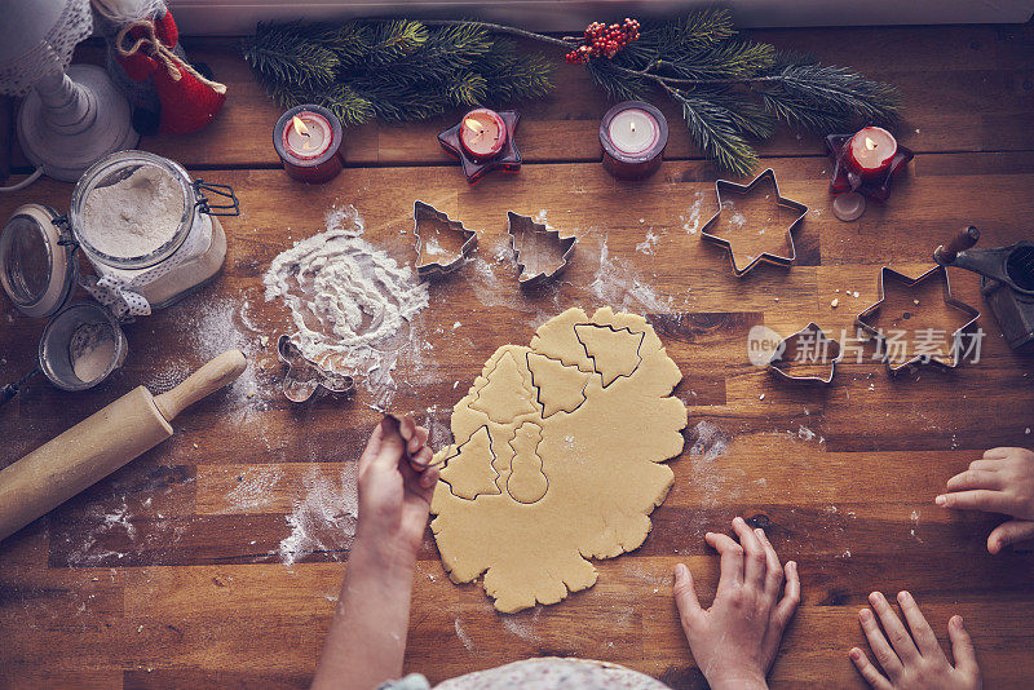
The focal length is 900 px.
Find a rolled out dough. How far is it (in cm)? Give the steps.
Position in the image: (557, 458)
Opposite edges: (485, 589), (640, 318)
Size in pixels = √((640 - 485)² + (589 - 318)²) = 312 px
Actual size ≈ 24.2 cm
Depth = focal length · actual size / size in pixels = 900 · 24.2 / 312 = 69.8 cm
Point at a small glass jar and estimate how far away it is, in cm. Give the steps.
Position in the image: (169, 251)
Opposite edges: (78, 182), (217, 273)
Size in pixels = √((217 - 78)² + (273 - 182)²) = 166 px
Actual size ≈ 12.0 cm
Depth = focal length · actual size / size in pixels = 900 · 12.0 / 166 = 65.1 cm
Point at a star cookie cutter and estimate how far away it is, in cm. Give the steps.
Position in the image: (949, 301)
Opposite edges: (879, 299), (960, 339)
Size in pixels = √((960 - 879)² + (339 - 299)²) = 90 px
Actual size ≈ 7.2 cm
Depth = focal length · actual size / size in pixels = 900 · 7.2 / 90 = 72.0 cm
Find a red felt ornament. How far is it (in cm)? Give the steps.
Position in the image: (169, 75)
Opposite edges: (131, 23), (206, 124)
Size in pixels = √((206 - 131)² + (124 - 23)²) = 126 px
Actual size ≈ 9.3 cm
Depth = focal length · actual size / size in pixels = 900 · 9.3 / 126 = 66.4 cm
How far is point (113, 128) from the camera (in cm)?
69.8
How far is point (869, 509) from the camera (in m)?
0.704
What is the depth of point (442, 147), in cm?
73.3
